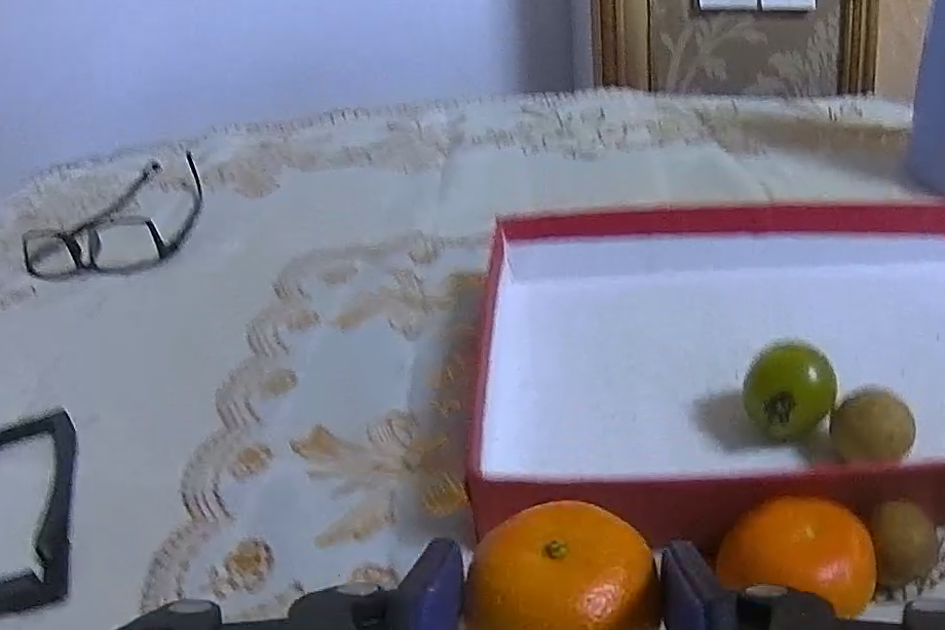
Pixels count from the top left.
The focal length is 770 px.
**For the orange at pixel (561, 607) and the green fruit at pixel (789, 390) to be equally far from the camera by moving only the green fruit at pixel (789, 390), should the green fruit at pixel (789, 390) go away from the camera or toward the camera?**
toward the camera

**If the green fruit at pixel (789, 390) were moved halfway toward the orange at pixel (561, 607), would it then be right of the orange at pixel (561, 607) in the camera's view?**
yes

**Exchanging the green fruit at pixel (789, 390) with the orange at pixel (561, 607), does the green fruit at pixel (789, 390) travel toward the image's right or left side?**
left

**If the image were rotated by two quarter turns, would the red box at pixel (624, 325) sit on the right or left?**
left

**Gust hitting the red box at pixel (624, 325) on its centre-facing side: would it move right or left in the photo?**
right

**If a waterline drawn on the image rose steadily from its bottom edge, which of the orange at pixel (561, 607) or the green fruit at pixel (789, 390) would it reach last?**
the green fruit

